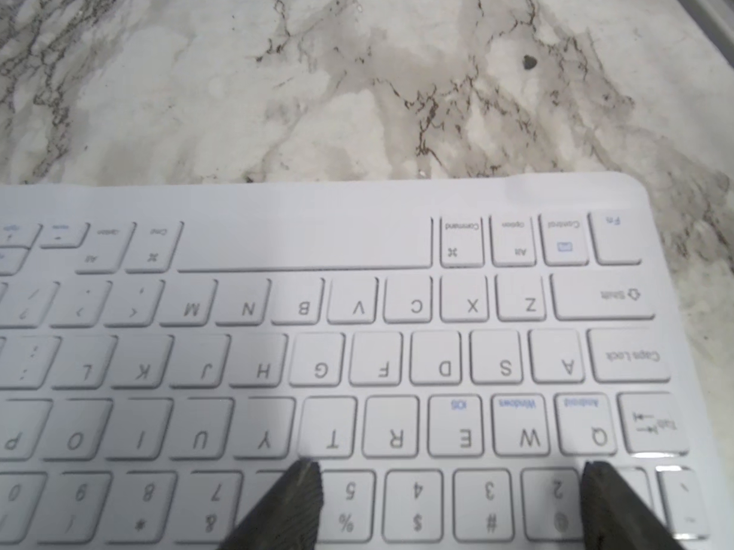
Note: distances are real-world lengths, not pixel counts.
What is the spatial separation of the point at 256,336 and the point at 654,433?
115mm

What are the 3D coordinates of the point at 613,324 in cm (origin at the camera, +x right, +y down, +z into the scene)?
(7.4, 1.4, 11.1)

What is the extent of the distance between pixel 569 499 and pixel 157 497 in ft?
0.342

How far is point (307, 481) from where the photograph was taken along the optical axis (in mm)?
93

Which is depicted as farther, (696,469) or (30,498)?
(30,498)

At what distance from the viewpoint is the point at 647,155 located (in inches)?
5.22

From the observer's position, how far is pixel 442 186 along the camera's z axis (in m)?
0.141

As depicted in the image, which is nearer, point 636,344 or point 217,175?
point 636,344

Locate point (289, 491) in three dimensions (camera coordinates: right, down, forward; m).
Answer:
(-0.014, 0.039, 0.086)

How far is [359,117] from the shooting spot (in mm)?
169

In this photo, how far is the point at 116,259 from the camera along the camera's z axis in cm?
15.4

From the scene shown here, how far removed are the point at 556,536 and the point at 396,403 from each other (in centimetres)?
4.9

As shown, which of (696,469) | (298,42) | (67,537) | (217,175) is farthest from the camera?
(298,42)

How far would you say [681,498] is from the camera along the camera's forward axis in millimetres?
91

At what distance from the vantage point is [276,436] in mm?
118

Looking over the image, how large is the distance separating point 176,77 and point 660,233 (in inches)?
8.44

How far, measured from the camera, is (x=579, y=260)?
4.72 inches

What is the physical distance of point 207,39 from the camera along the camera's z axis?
210 mm

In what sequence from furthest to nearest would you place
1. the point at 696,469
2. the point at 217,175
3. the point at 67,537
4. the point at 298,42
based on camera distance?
the point at 298,42 → the point at 217,175 → the point at 67,537 → the point at 696,469

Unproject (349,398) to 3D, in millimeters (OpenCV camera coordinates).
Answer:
(-4, 32, 117)

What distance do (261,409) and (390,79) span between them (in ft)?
0.440

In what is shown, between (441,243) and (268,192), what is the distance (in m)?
0.067

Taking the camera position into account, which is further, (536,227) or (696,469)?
(536,227)
